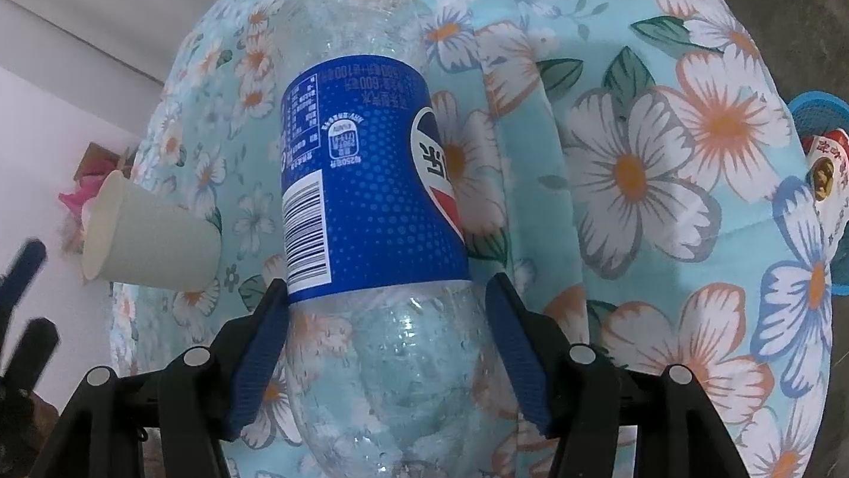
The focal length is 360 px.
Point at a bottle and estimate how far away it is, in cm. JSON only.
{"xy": [389, 334], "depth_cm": 9.8}
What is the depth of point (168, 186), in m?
0.335
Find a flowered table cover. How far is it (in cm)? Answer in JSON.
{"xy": [626, 164], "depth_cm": 12.0}
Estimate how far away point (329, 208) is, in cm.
10.9
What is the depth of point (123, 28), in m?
1.045
